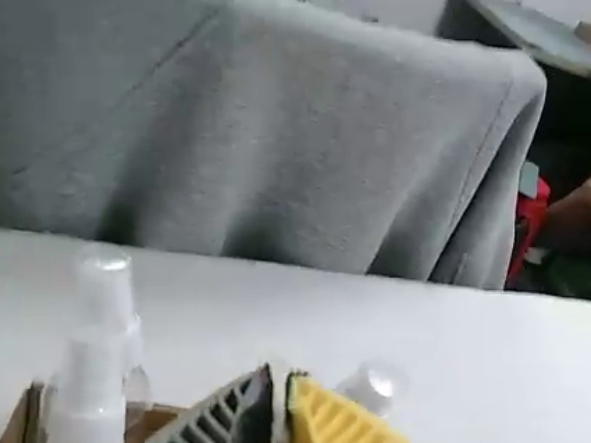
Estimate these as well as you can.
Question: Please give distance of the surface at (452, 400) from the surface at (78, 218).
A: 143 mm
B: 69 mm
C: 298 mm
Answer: C: 298 mm

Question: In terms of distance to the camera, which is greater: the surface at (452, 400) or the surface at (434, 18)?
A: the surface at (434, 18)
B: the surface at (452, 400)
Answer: A: the surface at (434, 18)

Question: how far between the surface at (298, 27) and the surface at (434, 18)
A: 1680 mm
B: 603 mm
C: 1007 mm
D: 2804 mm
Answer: A: 1680 mm

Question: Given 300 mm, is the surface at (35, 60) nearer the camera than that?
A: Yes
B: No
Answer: B: No

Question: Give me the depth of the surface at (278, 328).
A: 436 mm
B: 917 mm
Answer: A: 436 mm

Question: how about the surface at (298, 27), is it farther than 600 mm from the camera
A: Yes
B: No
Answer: B: No

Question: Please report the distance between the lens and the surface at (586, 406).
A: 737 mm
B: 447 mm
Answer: B: 447 mm

